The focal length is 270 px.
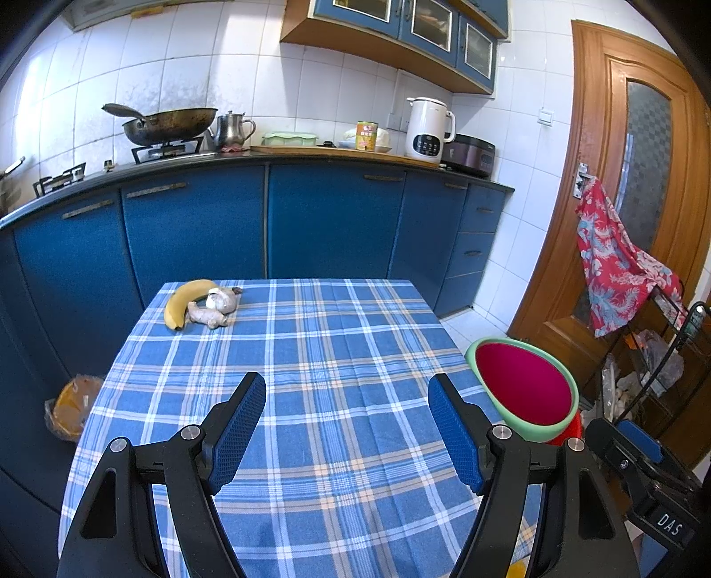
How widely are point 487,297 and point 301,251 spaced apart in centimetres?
121.5

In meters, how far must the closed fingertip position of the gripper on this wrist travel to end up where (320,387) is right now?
0.222

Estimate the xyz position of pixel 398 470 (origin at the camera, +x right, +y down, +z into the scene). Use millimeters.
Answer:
(52, 176, 249)

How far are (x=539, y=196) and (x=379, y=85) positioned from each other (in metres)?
0.991

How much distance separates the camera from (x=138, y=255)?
0.534 meters

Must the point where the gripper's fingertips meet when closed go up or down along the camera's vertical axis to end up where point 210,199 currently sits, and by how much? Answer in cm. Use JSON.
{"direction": "up", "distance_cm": 28.9}

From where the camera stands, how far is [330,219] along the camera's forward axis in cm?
79.1

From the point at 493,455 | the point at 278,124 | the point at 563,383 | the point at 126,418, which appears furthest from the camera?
the point at 278,124

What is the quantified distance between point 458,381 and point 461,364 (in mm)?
40

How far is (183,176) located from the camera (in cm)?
50.8

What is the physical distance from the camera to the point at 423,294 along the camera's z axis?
4.104 ft

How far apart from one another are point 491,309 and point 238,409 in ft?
5.508

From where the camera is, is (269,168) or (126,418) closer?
(126,418)

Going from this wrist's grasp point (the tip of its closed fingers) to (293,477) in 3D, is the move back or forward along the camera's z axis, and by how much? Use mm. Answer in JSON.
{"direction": "forward", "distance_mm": 100}

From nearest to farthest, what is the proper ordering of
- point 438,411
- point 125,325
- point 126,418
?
point 438,411, point 126,418, point 125,325

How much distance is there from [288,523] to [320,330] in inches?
11.70

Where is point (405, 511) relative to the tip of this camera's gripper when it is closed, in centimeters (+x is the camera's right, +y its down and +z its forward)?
(5.4, 16.7, 7.5)

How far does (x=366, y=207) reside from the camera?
32.87 inches

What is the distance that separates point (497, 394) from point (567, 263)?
0.938 metres

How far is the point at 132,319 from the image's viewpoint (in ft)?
1.934

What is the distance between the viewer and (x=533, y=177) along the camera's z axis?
1063 millimetres

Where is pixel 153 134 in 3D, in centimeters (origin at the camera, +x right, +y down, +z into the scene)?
(-54.8, -47.4, 51.1)

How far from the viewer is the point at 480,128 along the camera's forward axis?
1.222 meters

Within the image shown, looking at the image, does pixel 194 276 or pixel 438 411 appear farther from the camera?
pixel 194 276

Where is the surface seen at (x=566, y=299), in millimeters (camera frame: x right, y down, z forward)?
(1085, -20, 1054)

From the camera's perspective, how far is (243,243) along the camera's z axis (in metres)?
0.686

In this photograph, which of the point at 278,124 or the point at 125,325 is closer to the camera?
the point at 125,325
